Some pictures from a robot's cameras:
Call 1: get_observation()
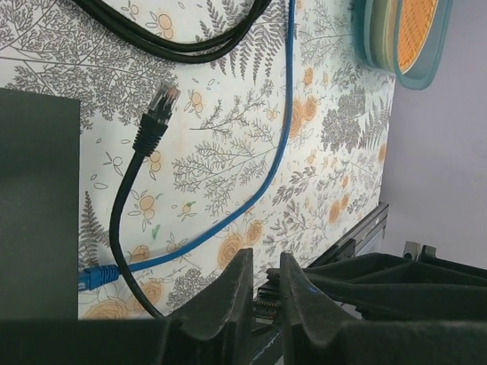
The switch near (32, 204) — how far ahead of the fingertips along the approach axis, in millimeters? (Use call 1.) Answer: 39 millimetres
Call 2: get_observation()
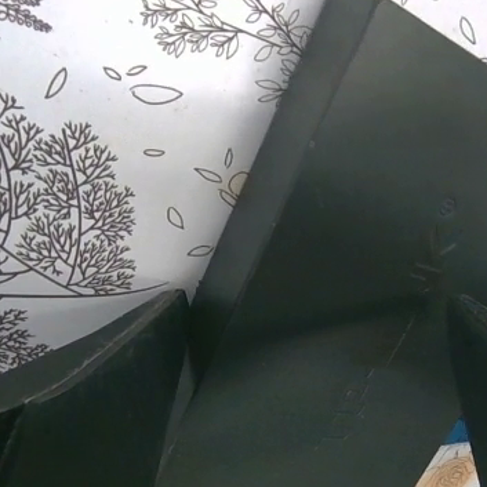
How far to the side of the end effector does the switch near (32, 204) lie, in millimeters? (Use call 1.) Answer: 124 millimetres left
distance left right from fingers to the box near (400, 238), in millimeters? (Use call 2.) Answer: 22 millimetres right
